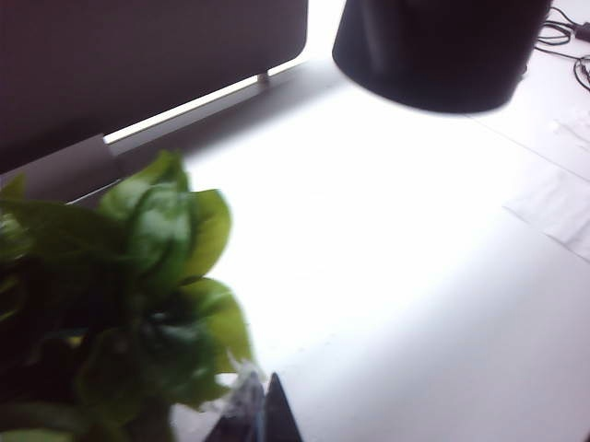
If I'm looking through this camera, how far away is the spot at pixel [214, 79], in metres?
I'd say 0.714 metres.
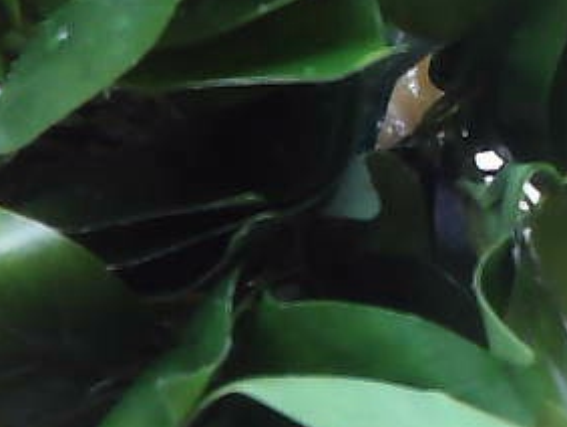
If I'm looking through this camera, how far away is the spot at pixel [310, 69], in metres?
I'd say 0.128 metres.
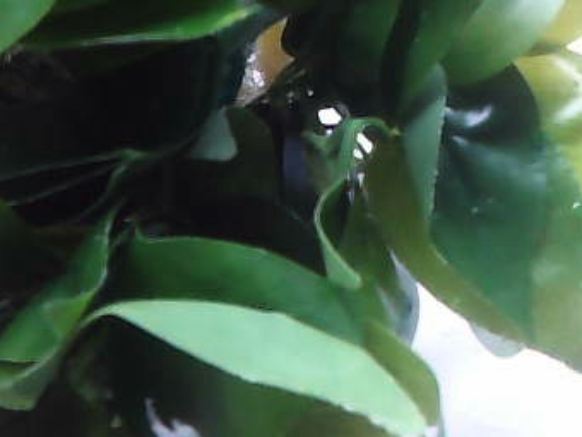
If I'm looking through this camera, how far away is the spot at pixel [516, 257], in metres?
I'd say 0.166 metres.
